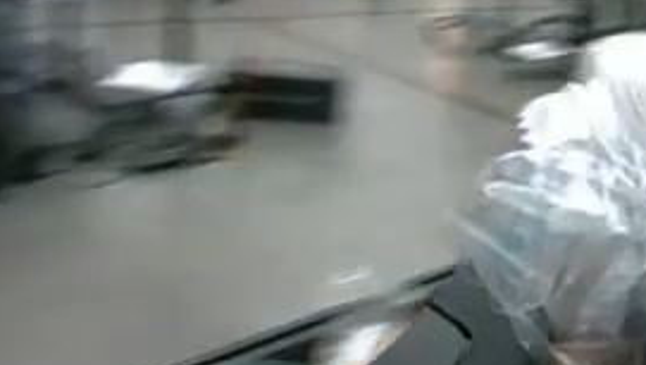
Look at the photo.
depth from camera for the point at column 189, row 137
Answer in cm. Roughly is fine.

About 309 centimetres.

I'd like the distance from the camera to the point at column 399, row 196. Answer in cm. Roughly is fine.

About 280 centimetres.

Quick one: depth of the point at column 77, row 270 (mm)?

About 2299 millimetres.

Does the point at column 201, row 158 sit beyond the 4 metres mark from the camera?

No.

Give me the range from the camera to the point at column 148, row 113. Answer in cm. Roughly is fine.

About 312 centimetres.

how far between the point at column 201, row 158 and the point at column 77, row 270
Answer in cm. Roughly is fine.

About 85 centimetres.

